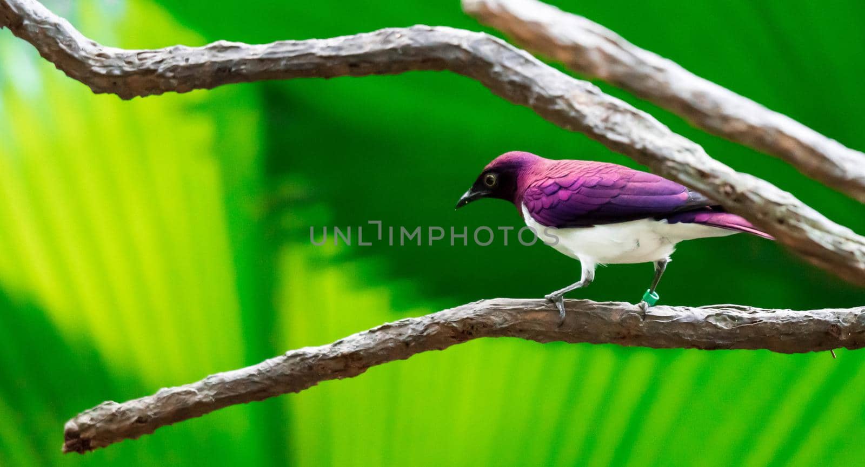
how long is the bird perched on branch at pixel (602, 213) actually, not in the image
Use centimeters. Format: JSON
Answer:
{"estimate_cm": 16.3}
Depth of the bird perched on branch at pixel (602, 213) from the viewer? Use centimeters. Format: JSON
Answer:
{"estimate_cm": 47.5}
